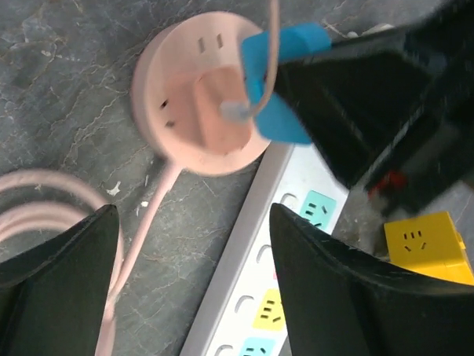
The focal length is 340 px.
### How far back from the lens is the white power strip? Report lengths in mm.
259 millimetres

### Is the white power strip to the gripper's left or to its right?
right

